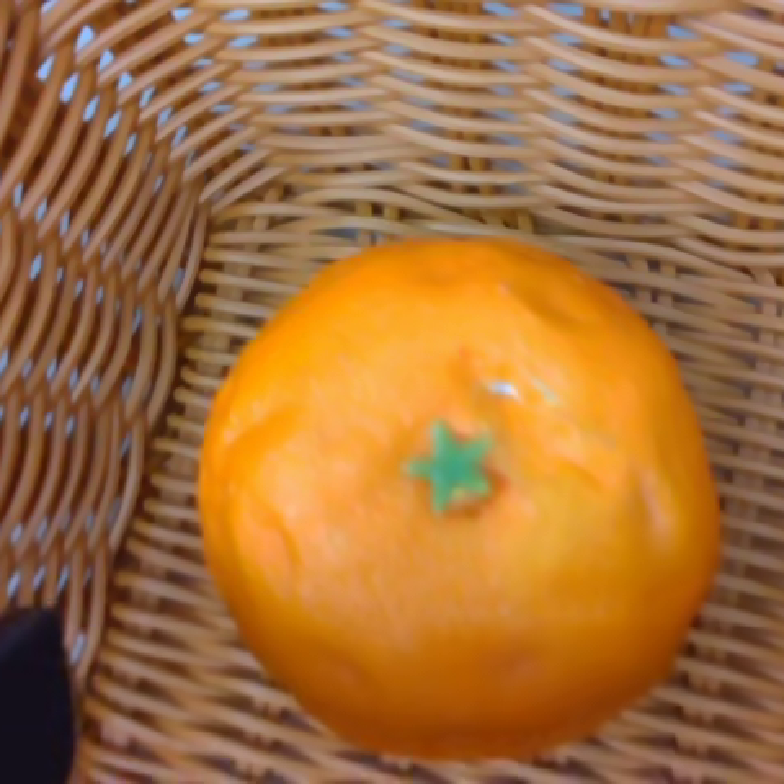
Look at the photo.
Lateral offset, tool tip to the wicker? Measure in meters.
0.053m left
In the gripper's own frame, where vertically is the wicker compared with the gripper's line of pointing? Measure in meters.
0.044m up
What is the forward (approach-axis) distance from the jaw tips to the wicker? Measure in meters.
0.072m
